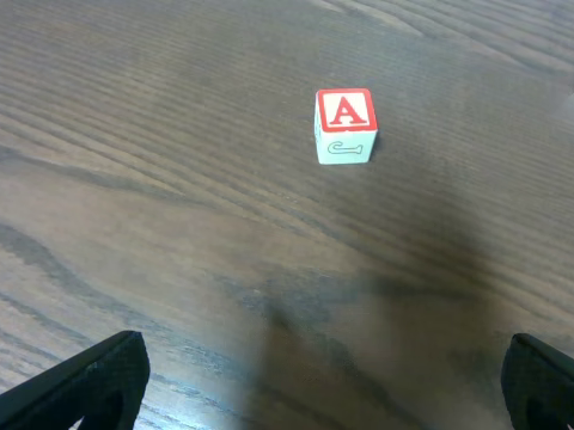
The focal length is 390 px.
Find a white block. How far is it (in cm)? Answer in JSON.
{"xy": [344, 117], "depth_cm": 20.5}
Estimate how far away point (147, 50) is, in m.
0.256
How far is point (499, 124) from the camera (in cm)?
24.9
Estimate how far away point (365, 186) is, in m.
0.222
